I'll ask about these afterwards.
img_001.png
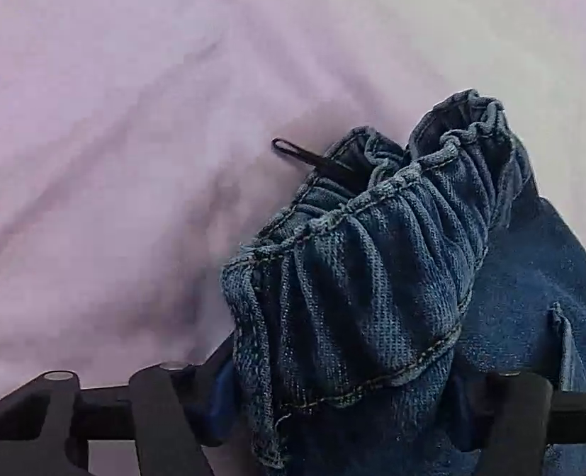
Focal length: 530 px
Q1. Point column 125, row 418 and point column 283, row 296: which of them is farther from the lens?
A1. point column 283, row 296

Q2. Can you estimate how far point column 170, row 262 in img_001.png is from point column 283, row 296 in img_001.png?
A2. 5.7 centimetres

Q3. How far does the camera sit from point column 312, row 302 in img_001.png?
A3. 13.2 centimetres

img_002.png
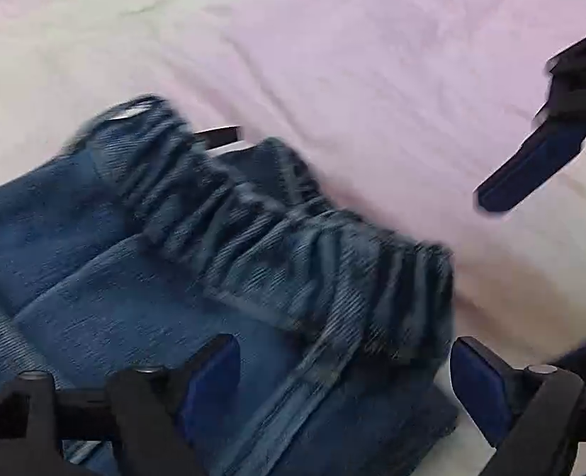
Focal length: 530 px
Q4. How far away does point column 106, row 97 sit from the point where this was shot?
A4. 34.1 centimetres

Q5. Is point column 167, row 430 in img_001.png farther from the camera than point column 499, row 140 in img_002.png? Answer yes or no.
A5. no

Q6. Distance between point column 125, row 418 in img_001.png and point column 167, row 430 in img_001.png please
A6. 1.8 centimetres

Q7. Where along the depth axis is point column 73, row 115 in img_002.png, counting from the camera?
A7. 33.4 centimetres

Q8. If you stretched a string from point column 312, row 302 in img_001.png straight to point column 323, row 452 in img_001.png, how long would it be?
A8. 4.0 centimetres

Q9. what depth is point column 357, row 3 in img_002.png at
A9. 37.2 centimetres

